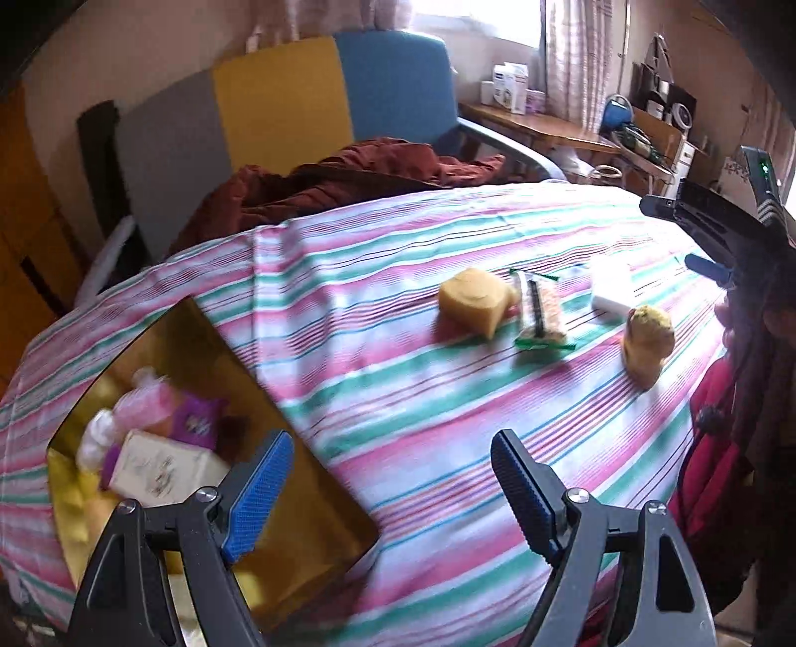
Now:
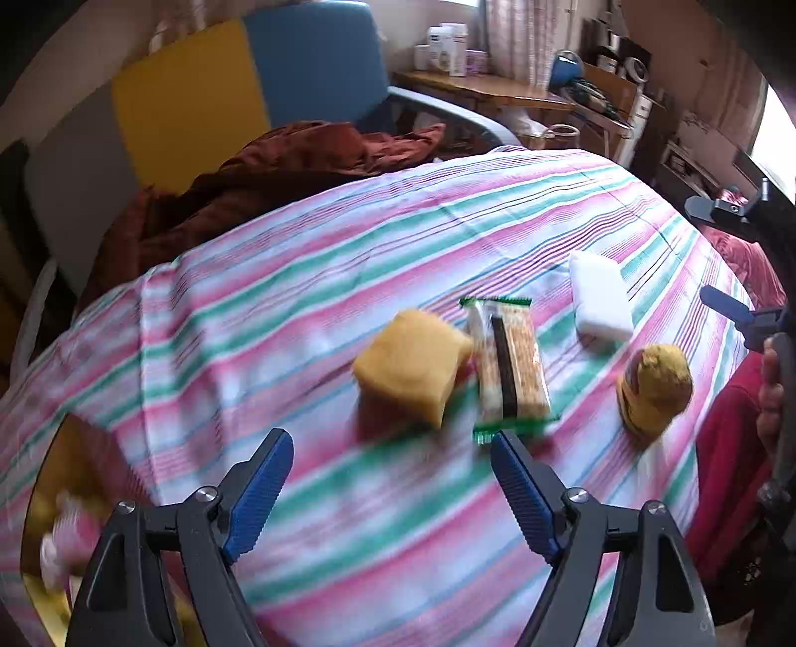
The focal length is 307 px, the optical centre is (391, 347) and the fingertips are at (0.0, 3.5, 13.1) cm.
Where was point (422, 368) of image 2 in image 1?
[483, 293]
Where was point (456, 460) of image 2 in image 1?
[502, 362]
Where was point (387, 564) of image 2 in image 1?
[449, 423]
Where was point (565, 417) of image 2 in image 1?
[579, 353]
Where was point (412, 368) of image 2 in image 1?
[476, 292]
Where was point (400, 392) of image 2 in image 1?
[467, 304]
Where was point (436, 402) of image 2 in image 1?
[490, 318]
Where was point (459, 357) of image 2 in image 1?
[507, 294]
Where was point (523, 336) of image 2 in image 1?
[550, 295]
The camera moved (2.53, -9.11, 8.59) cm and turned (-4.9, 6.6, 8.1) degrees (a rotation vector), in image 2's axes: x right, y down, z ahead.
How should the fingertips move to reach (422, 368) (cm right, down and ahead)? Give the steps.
Match in image 1: (483, 293)
Lens distortion: small
With the camera's turn undone = (483, 293) rotated by (4.9, -6.6, -8.1) degrees = (437, 257)
Shift in y = 257 - 368 = -111 px
Pixels from centre = 257 - 347 = -90 px
Depth = (focal length * move down - pixels from centre * move ahead) / shift = (307 * (-9.11) - (-90) * 8.59) / (-111) = (-2796.77 - (-773.1)) / (-111) = -2023.67 / (-111) = 18.2 cm
Right of the camera = (x - centre x) * depth / focal length = (422 - 391) * 18.2 / 307 = 1.8 cm
Down from the camera = (y - centre y) * depth / focal length = (368 - 347) * 18.2 / 307 = 1.2 cm
From the fingertips = (right, down, depth) - fingertips = (1.8, 1.2, 18.2) - (0.0, 3.5, 13.1) = (1.8, -2.3, 5.1) cm
Between the fingers? no
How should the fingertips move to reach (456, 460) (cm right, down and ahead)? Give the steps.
Match in image 1: (502, 362)
Lens distortion: small
With the camera's turn undone = (502, 362) rotated by (4.9, -6.6, -8.1) degrees = (463, 323)
Shift in y = 323 - 460 = -137 px
Pixels from centre = 323 - 347 = -24 px
Depth = (focal length * move down - pixels from centre * move ahead) / shift = (307 * (-9.11) - (-24) * 8.59) / (-137) = (-2796.77 - (-206.16)) / (-137) = -2590.61 / (-137) = 18.9 cm
Right of the camera ≈ 4.3 cm
Down from the camera ≈ 7.4 cm
From the fingertips = (right, down, depth) - fingertips = (4.3, 7.4, 18.9) - (0.0, 3.5, 13.1) = (4.3, 3.9, 5.8) cm
Between the fingers? no
